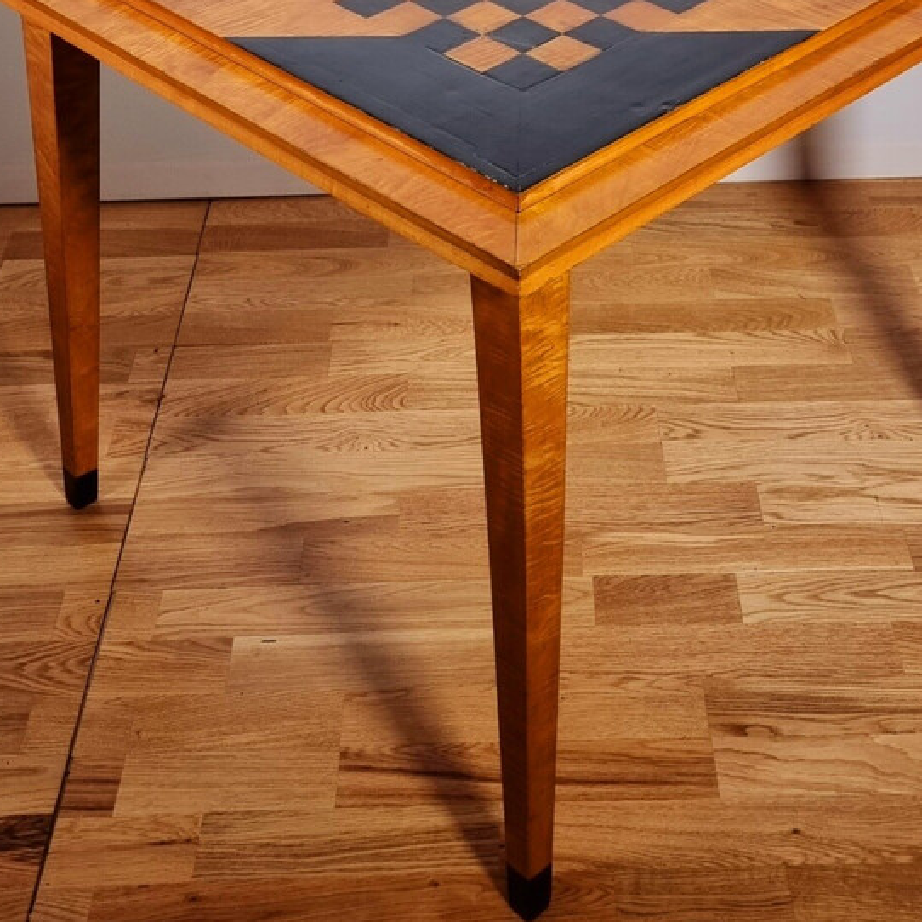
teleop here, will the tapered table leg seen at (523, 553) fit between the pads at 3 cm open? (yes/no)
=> No.
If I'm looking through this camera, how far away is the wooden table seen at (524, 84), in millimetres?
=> 2068 mm.
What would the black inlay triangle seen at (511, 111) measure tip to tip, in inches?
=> 19.3 in.
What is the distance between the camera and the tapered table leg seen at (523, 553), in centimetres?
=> 207.9 cm.
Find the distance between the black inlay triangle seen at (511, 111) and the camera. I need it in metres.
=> 2.030 m.
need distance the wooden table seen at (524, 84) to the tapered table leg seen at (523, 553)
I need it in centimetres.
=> 40.2 cm.
